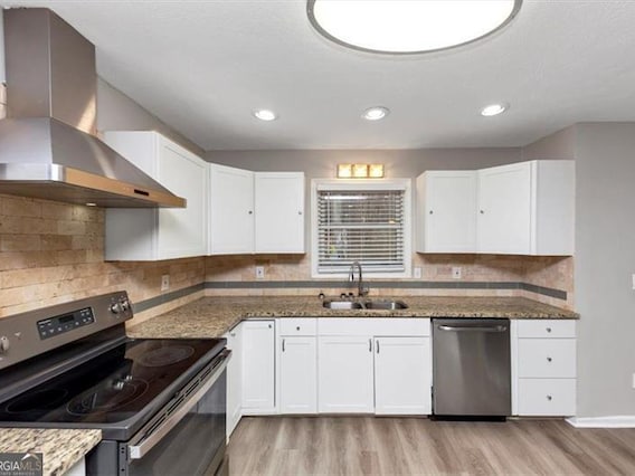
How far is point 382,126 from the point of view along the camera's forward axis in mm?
2696

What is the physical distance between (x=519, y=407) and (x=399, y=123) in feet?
8.12

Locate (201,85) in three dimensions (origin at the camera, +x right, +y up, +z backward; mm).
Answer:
(-699, 927, -2037)

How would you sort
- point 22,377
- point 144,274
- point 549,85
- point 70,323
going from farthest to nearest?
point 144,274 > point 549,85 > point 70,323 > point 22,377

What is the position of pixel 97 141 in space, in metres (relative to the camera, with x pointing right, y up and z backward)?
(-1.00, 0.44, -1.55)

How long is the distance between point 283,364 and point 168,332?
101 centimetres

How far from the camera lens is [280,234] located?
3.13 metres

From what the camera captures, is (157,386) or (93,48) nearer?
(157,386)

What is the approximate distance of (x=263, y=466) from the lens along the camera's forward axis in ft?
7.15

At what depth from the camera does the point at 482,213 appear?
296cm

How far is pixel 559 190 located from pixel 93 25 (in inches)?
125

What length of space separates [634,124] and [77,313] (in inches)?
158

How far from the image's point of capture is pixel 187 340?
1.96 meters

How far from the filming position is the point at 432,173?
10.0 ft

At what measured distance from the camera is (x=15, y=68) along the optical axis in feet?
4.53

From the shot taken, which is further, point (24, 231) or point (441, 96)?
point (441, 96)

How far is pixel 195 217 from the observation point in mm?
2440

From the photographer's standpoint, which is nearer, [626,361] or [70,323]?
[70,323]

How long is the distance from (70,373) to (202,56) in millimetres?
1614

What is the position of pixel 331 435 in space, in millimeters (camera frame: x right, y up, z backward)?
(110, -1497, -2503)

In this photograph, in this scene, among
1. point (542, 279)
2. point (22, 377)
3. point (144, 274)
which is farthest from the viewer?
point (542, 279)

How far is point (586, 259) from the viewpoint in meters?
2.55

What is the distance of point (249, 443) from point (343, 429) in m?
0.71
